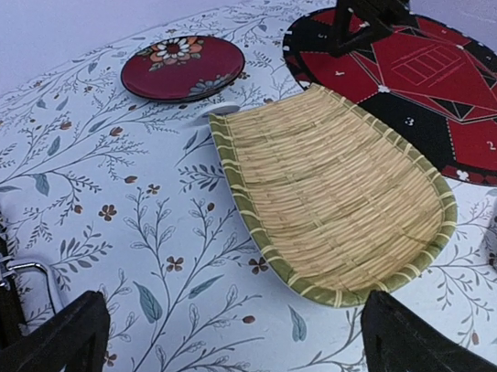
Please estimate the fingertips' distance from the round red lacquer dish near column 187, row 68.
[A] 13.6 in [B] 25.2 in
A
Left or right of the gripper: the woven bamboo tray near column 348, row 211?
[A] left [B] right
B
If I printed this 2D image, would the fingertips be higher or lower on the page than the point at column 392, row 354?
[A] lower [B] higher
B
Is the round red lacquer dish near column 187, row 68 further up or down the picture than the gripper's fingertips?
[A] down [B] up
B
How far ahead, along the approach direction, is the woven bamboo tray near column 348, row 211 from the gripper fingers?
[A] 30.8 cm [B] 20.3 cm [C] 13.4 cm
C
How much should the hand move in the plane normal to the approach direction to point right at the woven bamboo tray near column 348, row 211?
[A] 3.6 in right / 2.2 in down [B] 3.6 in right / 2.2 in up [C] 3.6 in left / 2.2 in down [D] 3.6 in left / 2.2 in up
A
